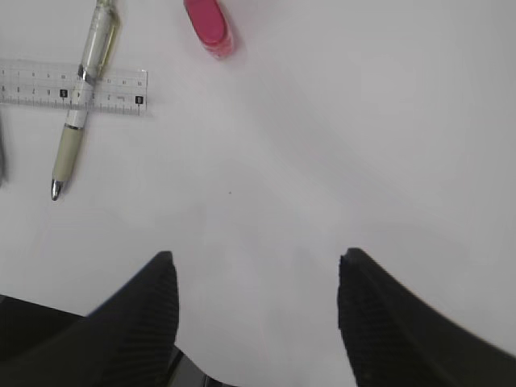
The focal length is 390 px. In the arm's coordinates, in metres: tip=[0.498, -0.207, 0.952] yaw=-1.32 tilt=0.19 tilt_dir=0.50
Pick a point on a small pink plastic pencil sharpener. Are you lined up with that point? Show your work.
Small pink plastic pencil sharpener: at (212, 27)
Going straight down, the gripper lands at: (262, 158)
Offset right in the picture ≈ -0.028 m
Offset up in the picture ≈ 0.083 m
Picture right, in the arm's axes = (cos(yaw), sin(yaw)) = (cos(-1.32), sin(-1.32)) = (0.248, -0.969)
Picture up, in the arm's axes = (-sin(yaw), cos(yaw)) = (0.969, 0.248)
Move = offset right × picture right + offset up × picture up = -0.028 × (0.248, -0.969) + 0.083 × (0.969, 0.248) = (0.073, 0.048) m
Goal = tip + move = (0.498, -0.207) + (0.073, 0.048) = (0.571, -0.159) m
Length of the move = √(0.073² + 0.048²) = 0.087 m
Lined up (within 0.02 m)? 0.087 ≥ 0.02, so no
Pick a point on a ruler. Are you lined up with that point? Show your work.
Ruler: at (31, 84)
Going straight down, the gripper lands at: (262, 158)
Offset right in the picture ≈ -0.152 m
Offset up in the picture ≈ 0.050 m
Picture right, in the arm's axes = (cos(yaw), sin(yaw)) = (cos(-1.32), sin(-1.32)) = (0.248, -0.969)
Picture up, in the arm's axes = (-sin(yaw), cos(yaw)) = (0.969, 0.248)
Move = offset right × picture right + offset up × picture up = -0.152 × (0.248, -0.969) + 0.050 × (0.969, 0.248) = (0.011, 0.160) m
Goal = tip + move = (0.498, -0.207) + (0.011, 0.160) = (0.509, -0.047) m
Length of the move = √(0.011² + 0.160²) = 0.160 m
Lined up (within 0.02 m)? 0.160 ≥ 0.02, so no
